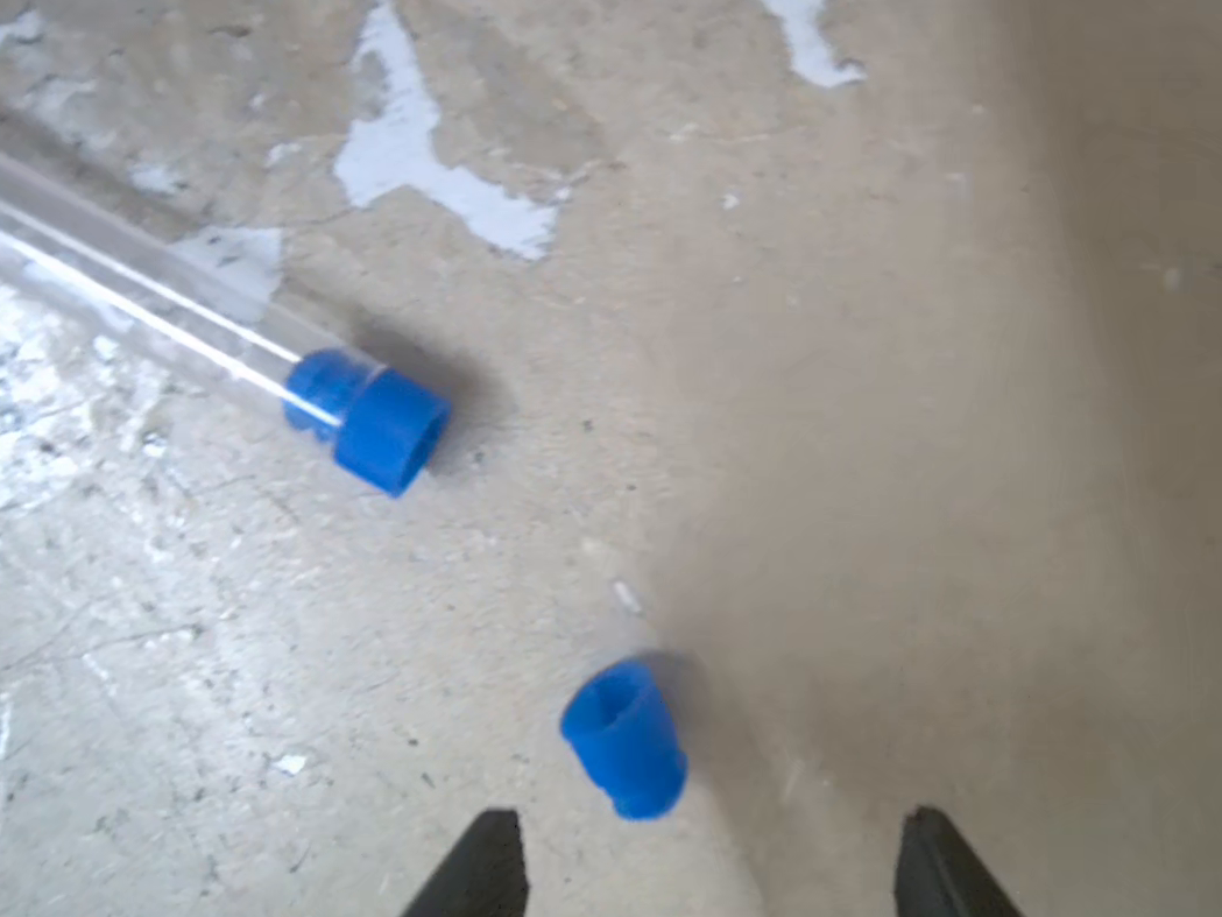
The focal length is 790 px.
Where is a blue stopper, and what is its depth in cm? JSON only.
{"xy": [622, 732], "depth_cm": 12.4}
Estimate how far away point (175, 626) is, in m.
0.124
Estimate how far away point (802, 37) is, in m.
0.129
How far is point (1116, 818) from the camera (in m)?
0.153
